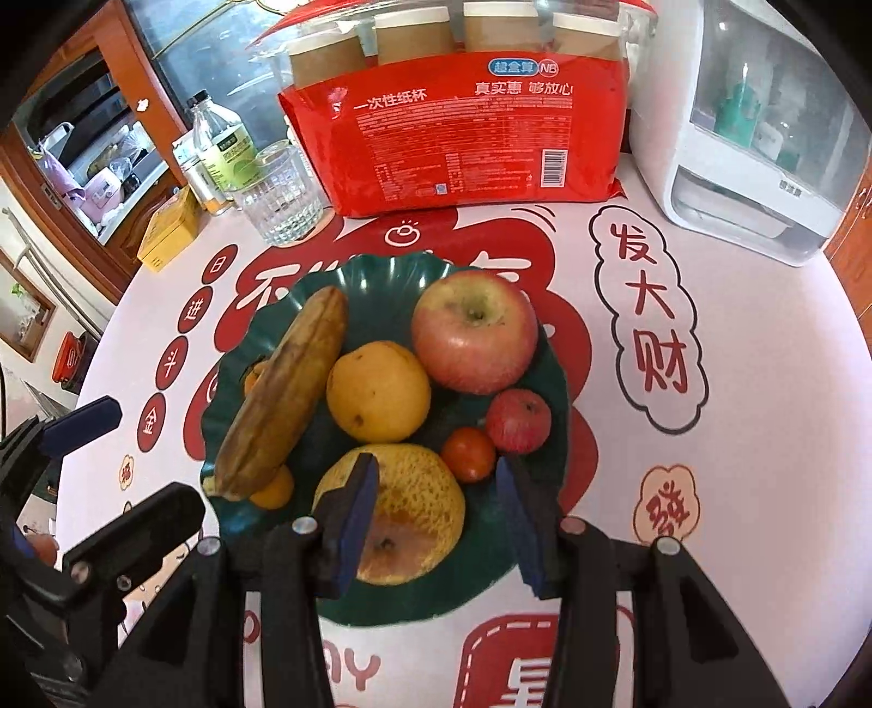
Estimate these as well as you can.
Q: After spinning the image half a turn, is the yellow box seen at (174, 227) on the right-hand side?
(A) yes (B) no
A: (A)
Q: Splitting the photo down the middle, which half would be safe to throw away if the part of the yellow box seen at (174, 227) is needed, right or left?
(A) left (B) right
A: (B)
